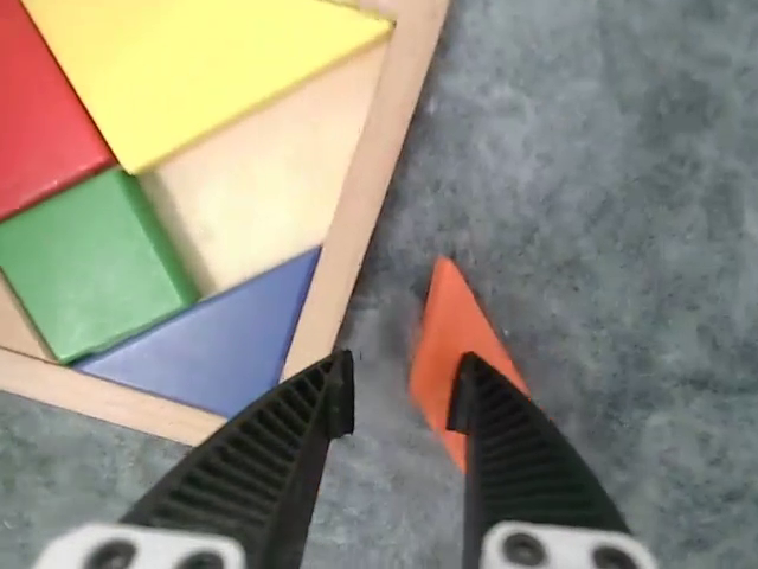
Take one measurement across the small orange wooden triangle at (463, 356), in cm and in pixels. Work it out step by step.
Real size ≈ 2.6 cm
Edges: (408, 389), (498, 337)
Apparent size = √((498 - 408)² + (389 - 337)²) = 104 px
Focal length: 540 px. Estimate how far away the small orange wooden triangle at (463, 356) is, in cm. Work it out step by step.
Distance = focal length · real size / apparent size = 540 · 2.6 / 104 = 13.5 cm
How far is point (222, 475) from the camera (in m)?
0.089
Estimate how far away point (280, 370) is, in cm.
13.4
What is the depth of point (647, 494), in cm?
15.0
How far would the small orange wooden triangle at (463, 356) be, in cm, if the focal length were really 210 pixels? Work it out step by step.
Distance = focal length · real size / apparent size = 210 · 2.6 / 104 = 5.2 cm
